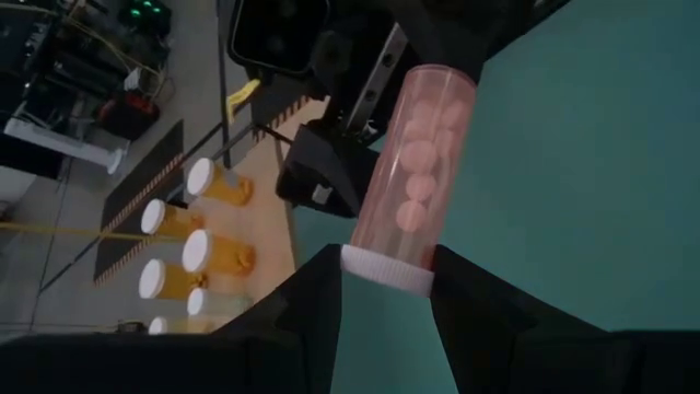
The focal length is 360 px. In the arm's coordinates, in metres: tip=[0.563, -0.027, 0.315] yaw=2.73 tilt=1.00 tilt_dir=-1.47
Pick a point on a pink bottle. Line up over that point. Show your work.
Pink bottle: pixel (413, 180)
Spot straight below the gripper: (385, 262)
Offset right in the picture ≈ 0.020 m
Offset up in the picture ≈ 0.014 m
Picture right, in the arm's axes = (cos(yaw), sin(yaw)) = (cos(2.73), sin(2.73)) = (-0.916, 0.400)
Picture up, in the arm's axes = (-sin(yaw), cos(yaw)) = (-0.400, -0.916)
Move = offset right * picture right + offset up * picture up = 0.020 * (-0.916, 0.400) + 0.014 * (-0.400, -0.916) = (-0.024, -0.005) m
New position = tip + move = (0.563, -0.027) + (-0.024, -0.005) = (0.539, -0.032) m
Distance to move = sqrt((-0.024)^2 + (-0.005)^2) = 0.025 m
Lined up to begin with (within 0.02 m)? 0.025 >= 0.02, so no
